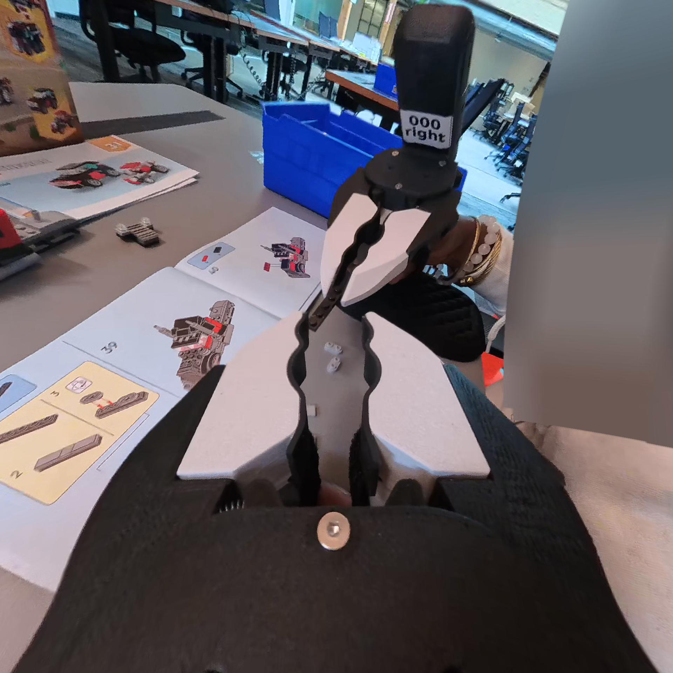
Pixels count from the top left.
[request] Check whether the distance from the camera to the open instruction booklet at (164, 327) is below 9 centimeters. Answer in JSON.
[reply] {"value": false}
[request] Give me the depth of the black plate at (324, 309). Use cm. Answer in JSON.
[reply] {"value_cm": 18.3}
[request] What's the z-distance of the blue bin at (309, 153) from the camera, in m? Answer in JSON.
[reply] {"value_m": 0.372}
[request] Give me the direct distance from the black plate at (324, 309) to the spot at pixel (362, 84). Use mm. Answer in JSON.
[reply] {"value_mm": 1836}
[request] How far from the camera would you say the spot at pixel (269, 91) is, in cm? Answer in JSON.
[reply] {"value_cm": 346.9}
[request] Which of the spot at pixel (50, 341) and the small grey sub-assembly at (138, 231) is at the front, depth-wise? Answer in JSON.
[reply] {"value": "spot at pixel (50, 341)"}
